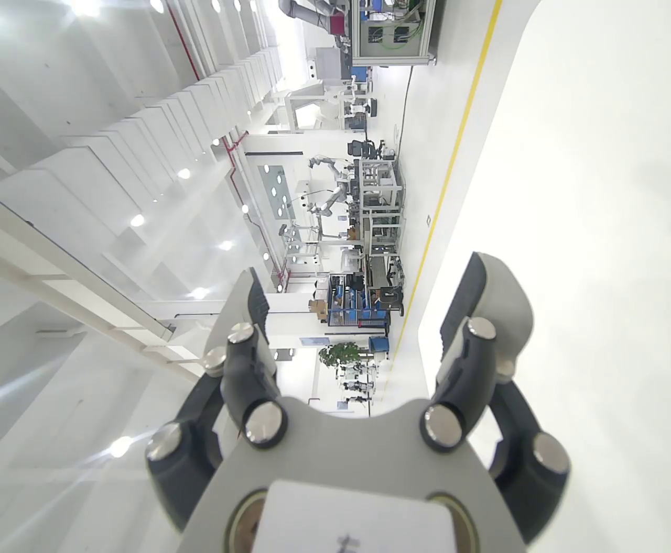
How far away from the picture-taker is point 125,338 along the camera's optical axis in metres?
3.888

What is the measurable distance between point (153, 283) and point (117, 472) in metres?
2.953

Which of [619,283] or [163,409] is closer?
[619,283]

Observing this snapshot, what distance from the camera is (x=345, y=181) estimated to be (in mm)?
4470

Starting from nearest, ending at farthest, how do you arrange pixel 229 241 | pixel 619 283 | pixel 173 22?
pixel 619 283 < pixel 173 22 < pixel 229 241

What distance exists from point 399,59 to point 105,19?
13.570ft

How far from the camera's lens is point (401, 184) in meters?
4.405

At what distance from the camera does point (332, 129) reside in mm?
6523

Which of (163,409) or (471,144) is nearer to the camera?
(471,144)

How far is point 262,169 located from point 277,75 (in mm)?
2305

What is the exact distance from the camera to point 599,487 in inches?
9.59

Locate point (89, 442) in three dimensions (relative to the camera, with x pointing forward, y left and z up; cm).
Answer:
(346.5, 399.2, -276.6)

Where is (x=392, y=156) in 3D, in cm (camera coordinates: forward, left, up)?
(480.5, -75.8, 210.8)

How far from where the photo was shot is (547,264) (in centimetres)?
31.2

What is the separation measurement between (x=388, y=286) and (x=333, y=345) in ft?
8.741

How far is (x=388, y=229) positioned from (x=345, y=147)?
305.1 centimetres

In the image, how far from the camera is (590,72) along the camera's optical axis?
250 millimetres

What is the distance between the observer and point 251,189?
6.490 m

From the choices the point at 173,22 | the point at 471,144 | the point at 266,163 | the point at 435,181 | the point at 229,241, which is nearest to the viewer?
the point at 471,144

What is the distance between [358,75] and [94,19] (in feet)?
15.116

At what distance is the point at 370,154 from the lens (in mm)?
5595

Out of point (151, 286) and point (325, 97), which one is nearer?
point (151, 286)

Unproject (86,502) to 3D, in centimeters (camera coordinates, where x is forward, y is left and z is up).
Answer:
(315.4, 373.8, -339.7)
